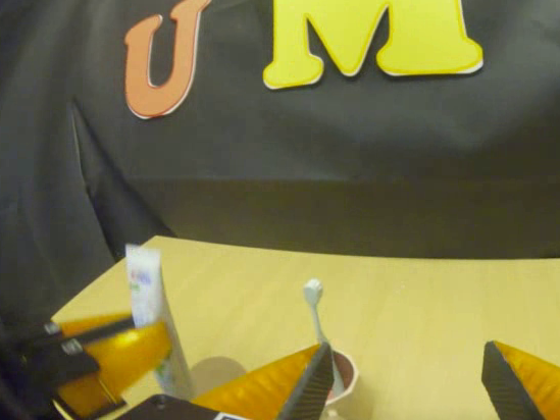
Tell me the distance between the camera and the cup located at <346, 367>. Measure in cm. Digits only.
25.8
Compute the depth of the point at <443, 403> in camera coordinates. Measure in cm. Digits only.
25.5
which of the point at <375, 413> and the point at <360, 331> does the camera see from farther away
point at <360, 331>
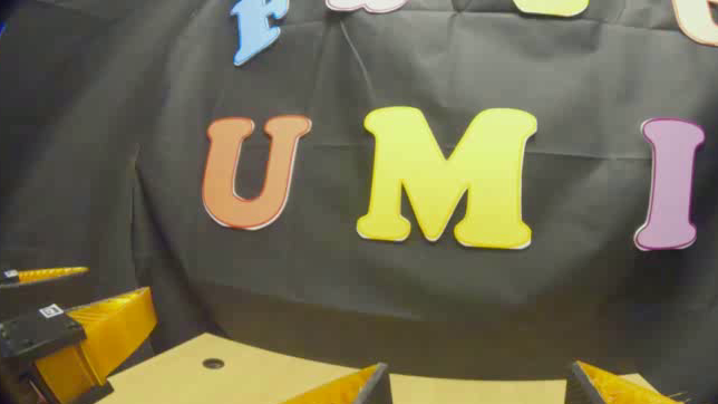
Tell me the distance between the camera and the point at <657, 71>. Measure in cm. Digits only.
52.7
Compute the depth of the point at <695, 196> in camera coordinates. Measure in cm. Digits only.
47.3
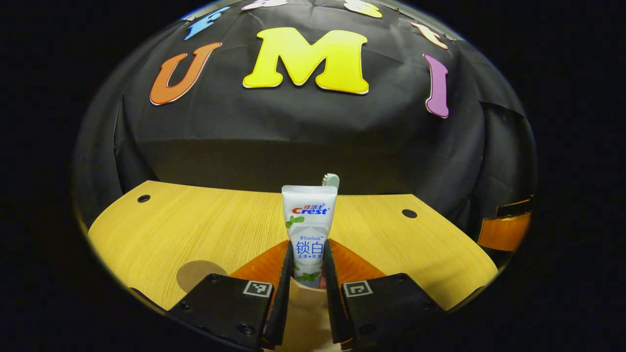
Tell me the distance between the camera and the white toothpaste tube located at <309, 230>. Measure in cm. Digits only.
12.1
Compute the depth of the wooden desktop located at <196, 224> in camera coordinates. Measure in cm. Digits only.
24.7
